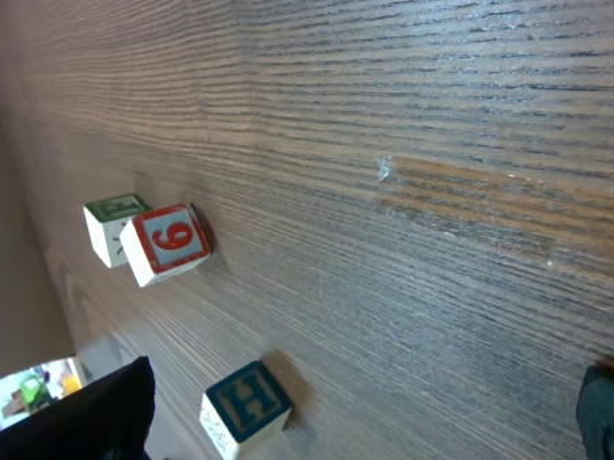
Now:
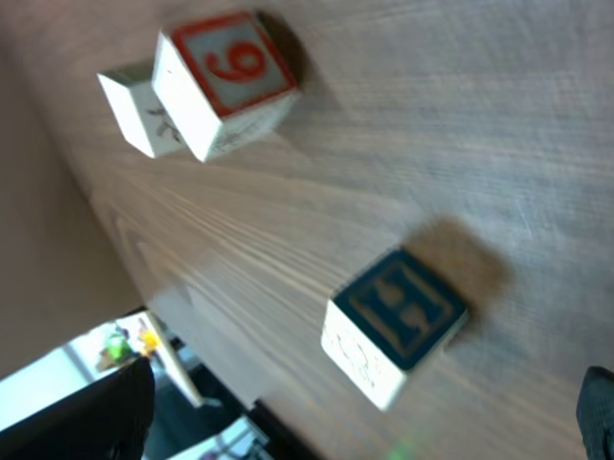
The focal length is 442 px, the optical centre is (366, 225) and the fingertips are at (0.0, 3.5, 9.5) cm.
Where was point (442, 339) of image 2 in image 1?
[271, 424]
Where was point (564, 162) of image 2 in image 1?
[325, 340]
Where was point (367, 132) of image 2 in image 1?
[243, 290]
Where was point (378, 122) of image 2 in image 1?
[248, 288]
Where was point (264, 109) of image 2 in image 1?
[186, 264]
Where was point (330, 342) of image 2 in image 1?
[204, 417]
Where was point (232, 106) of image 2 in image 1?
[165, 265]
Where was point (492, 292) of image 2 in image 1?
[302, 400]
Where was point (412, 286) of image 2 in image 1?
[259, 388]
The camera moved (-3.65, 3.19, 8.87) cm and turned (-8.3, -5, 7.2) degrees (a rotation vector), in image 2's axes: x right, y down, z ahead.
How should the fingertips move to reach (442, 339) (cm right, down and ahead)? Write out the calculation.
Same point in image 1: (271, 424)
Lens distortion: small
Without the rotation = (271, 424) rotated by (8.3, 5, -7.2) degrees = (335, 357)
Shift in x = 335 - 442 = -107 px
Pixels from centre = 335 - 366 = -31 px
Depth = (focal length · move right - pixels from centre · move ahead) / shift = (442 · (-3.65) - (-31) · 8.87) / (-107) = (-1613.3 - (-274.97)) / (-107) = -1338.33 / (-107) = 12.5 cm
Right of the camera = (x - centre x) · depth / focal length = (442 - 366) · 12.5 / 442 = 2.1 cm
Down from the camera = (y - centre y) · depth / focal length = (339 - 225) · 12.5 / 442 = 3.2 cm
From the fingertips = (right, down, depth) - fingertips = (2.1, 3.2, 12.5) - (0.0, 3.5, 9.5) = (2.1, -0.3, 3.0) cm
Between the fingers? no
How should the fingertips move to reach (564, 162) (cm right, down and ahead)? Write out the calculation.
Same point in image 1: (325, 340)
Lens distortion: small
Without the rotation = (325, 340) rotated by (8.3, 5, -7.2) degrees = (375, 275)
Shift in x = 375 - 564 = -189 px
Pixels from centre = 375 - 366 = 9 px
Depth = (focal length · move right - pixels from centre · move ahead) / shift = (442 · (-3.65) - 9 · 8.87) / (-189) = (-1613.3 - 79.83) / (-189) = -1693.13 / (-189) = 9.0 cm
Right of the camera = (x - centre x) · depth / focal length = (564 - 366) · 9.0 / 442 = 4.0 cm
Down from the camera = (y - centre y) · depth / focal length = (162 - 225) · 9.0 / 442 = -1.3 cm
From the fingertips = (right, down, depth) - fingertips = (4.0, -1.3, 9.0) - (0.0, 3.5, 9.5) = (4.0, -4.8, -0.5) cm
Between the fingers? no
